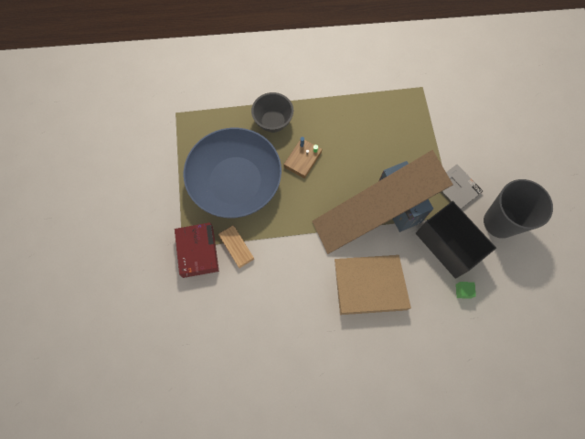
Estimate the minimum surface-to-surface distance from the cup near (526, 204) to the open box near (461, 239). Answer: 4 cm
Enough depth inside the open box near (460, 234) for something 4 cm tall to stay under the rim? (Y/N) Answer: Y
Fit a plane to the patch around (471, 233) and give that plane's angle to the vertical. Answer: 0 deg
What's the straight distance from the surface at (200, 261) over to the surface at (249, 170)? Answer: 21 cm
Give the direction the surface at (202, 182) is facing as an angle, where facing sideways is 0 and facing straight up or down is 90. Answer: 54 deg
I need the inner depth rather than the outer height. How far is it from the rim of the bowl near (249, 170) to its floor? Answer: 4 cm
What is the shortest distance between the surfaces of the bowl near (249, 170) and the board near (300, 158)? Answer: 2 cm
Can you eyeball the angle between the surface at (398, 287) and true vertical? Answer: 74 deg
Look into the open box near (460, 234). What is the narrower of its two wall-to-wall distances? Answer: 6 cm
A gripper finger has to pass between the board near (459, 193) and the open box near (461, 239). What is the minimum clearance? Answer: 3 cm
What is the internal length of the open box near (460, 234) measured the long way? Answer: 10 cm
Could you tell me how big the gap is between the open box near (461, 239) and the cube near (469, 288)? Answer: 1 cm
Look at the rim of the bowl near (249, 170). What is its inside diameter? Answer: 18 cm
